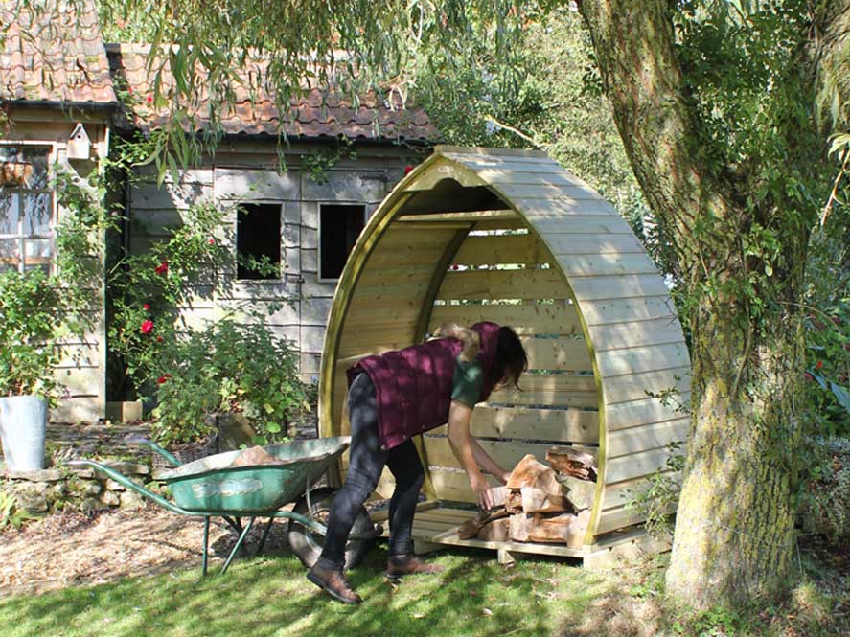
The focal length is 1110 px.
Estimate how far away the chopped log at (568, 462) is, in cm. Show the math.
Edges: (545, 459), (596, 469)
Actual size ≈ 30.9 cm
Size in the image = sqrt((596 - 545)^2 + (469 - 459)^2) = 52 px
Depth = focal length * actual size / size in the image = 1110 * 30.9 / 52 = 659.6 cm
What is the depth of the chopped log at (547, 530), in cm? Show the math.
Edges: (508, 524), (576, 531)
Actual size ≈ 37.8 cm
Size in the image = sqrt((576 - 508)^2 + (531 - 524)^2) = 68 px
Depth = focal length * actual size / size in the image = 1110 * 37.8 / 68 = 617.0 cm
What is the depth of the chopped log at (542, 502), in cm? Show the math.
Edges: (520, 503), (571, 504)
Actual size ≈ 27.5 cm
Size in the image = sqrt((571 - 520)^2 + (504 - 503)^2) = 51 px
Depth = focal length * actual size / size in the image = 1110 * 27.5 / 51 = 598.5 cm
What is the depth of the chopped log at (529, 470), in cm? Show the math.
Edges: (506, 477), (553, 477)
Actual size ≈ 26.1 cm
Size in the image = 553 - 506 = 47 px
Depth = focal length * actual size / size in the image = 1110 * 26.1 / 47 = 616.4 cm
